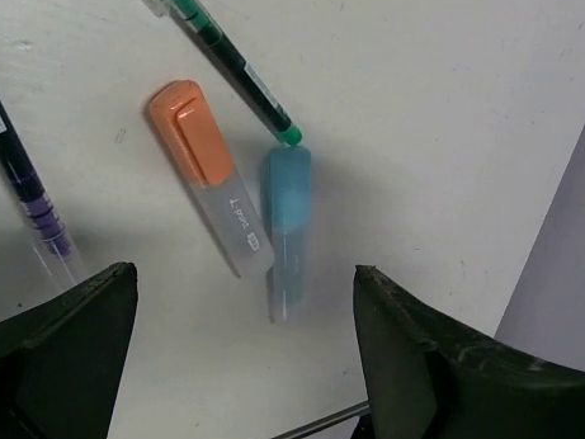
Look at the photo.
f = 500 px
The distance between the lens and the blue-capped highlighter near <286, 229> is 272 millimetres.
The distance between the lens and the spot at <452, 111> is 392 millimetres.
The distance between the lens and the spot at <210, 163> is 213 millimetres.
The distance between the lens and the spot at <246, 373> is 319 millimetres.
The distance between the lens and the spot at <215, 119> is 227 millimetres.
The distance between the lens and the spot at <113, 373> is 126 millimetres.
